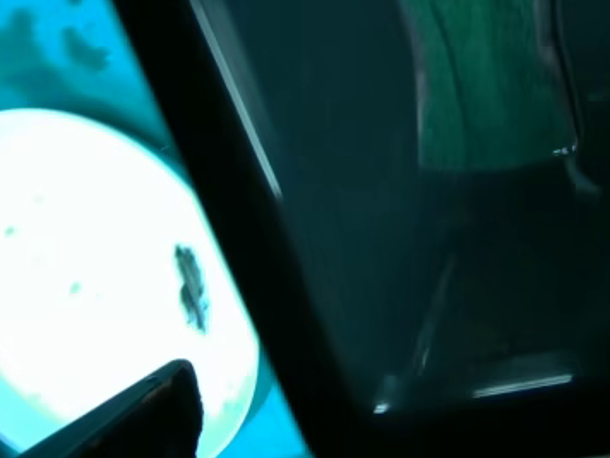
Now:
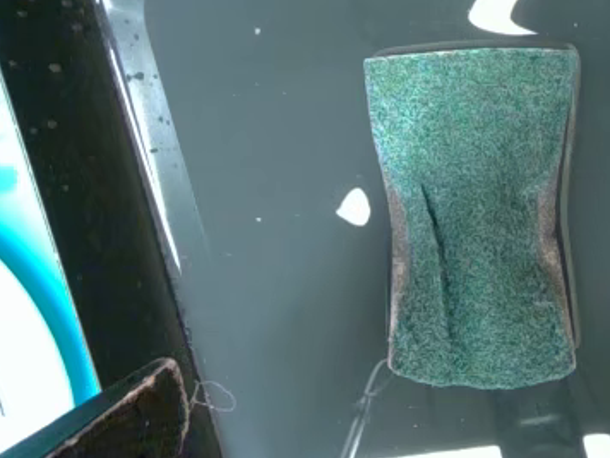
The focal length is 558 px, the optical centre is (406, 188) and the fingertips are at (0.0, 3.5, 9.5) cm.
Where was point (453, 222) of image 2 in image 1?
[459, 30]
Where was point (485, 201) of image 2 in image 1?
[483, 5]
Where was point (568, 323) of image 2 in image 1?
[567, 103]
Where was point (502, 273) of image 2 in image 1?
[504, 67]
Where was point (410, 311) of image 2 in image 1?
[431, 113]
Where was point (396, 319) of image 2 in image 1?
[422, 123]
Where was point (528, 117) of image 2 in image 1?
out of view
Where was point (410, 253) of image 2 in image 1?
[426, 63]
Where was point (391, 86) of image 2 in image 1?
out of view
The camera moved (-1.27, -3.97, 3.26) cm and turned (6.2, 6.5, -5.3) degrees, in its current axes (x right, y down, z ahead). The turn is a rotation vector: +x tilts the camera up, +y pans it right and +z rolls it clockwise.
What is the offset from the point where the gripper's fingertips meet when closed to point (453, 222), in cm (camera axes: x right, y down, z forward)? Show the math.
In image 1: (459, 30)
Lens distortion: small
With the camera's turn undone = (459, 30) rotated by (-6.2, -6.5, 5.3) degrees = (406, 97)
Disparity in y = 97 - 222 = -125 px
Pixels from centre = 97 - 188 = -91 px
Depth = (focal length × move down - pixels from centre × move ahead) / disparity = (558 × (-3.97) - (-91) × 3.26) / (-125) = (-2215.26 - (-296.66)) / (-125) = -1918.6 / (-125) = 15.3 cm
Right of the camera = (x - centre x) × depth / focal length = (453 - 406) × 15.3 / 558 = 1.3 cm
Down from the camera = (y - centre y) × depth / focal length = (222 - 188) × 15.3 / 558 = 0.9 cm
From the fingertips = (right, down, depth) - fingertips = (1.3, 0.9, 15.3) - (0.0, 3.5, 9.5) = (1.3, -2.6, 5.8) cm
If I closed now, would that point be between the fingertips? no
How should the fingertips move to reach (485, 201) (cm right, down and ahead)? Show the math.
In image 1: (483, 5)
Lens distortion: small
With the camera's turn undone = (483, 5) rotated by (-6.2, -6.5, 5.3) degrees = (431, 76)
Disparity in y = 76 - 201 = -125 px
Pixels from centre = 76 - 188 = -112 px
Depth = (focal length × move down - pixels from centre × move ahead) / disparity = (558 × (-3.97) - (-112) × 3.26) / (-125) = (-2215.26 - (-365.12)) / (-125) = -1850.14 / (-125) = 14.8 cm
Right of the camera = (x - centre x) × depth / focal length = (485 - 406) × 14.8 / 558 = 2.1 cm
Down from the camera = (y - centre y) × depth / focal length = (201 - 188) × 14.8 / 558 = 0.3 cm
From the fingertips = (right, down, depth) - fingertips = (2.1, 0.3, 14.8) - (0.0, 3.5, 9.5) = (2.1, -3.2, 5.3) cm
If I closed now, would that point be between the fingertips? no
